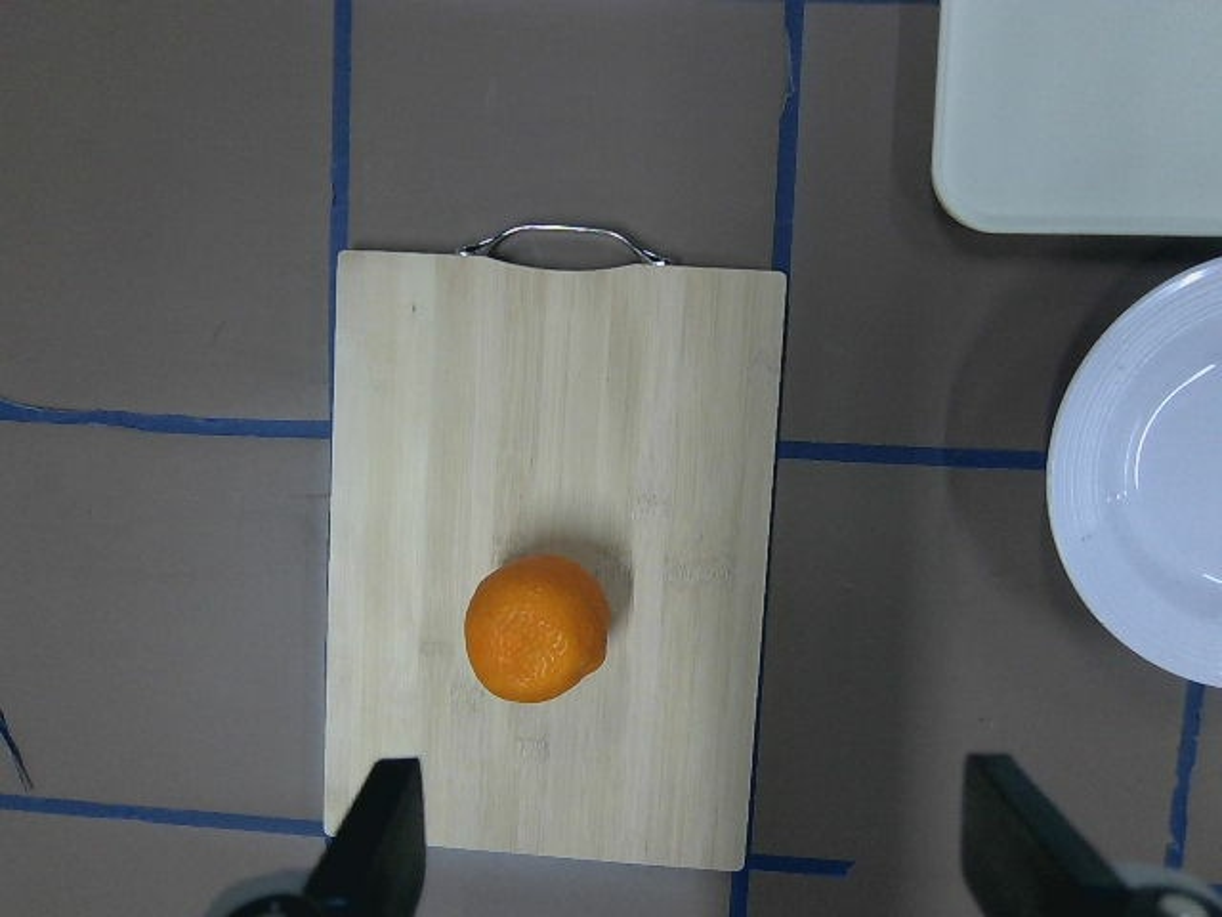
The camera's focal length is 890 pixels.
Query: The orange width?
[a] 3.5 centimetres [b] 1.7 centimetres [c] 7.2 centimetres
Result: [c]
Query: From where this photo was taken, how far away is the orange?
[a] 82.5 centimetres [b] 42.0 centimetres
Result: [b]
